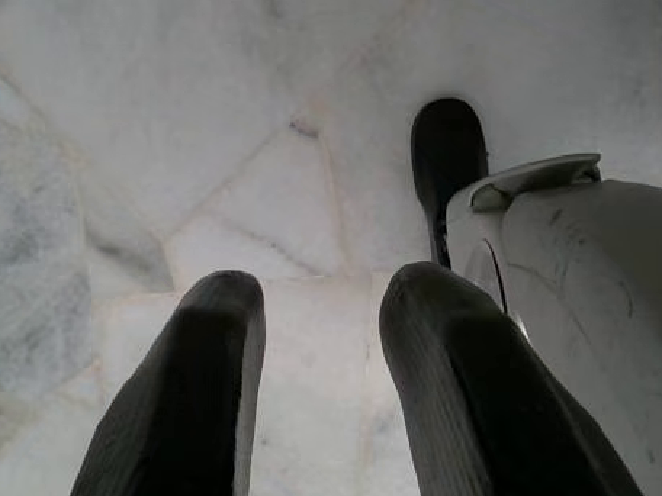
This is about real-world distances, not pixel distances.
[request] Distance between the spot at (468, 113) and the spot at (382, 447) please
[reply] The distance is about 0.382 metres.
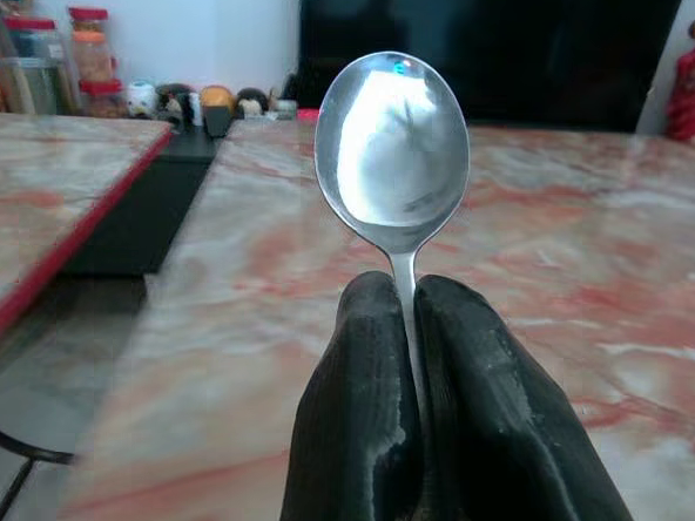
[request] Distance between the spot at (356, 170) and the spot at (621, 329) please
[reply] The distance is about 0.290 metres.
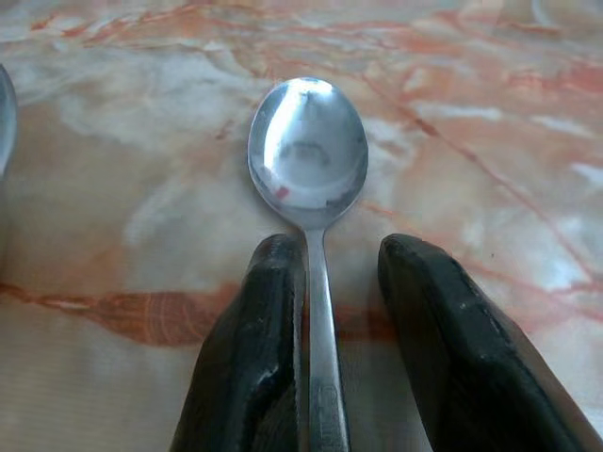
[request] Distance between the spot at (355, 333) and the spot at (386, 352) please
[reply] The distance is about 0.009 metres.
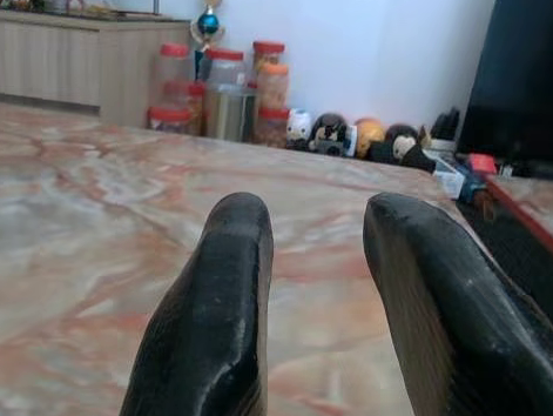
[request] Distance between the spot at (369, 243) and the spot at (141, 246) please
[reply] The distance is about 0.355 metres.
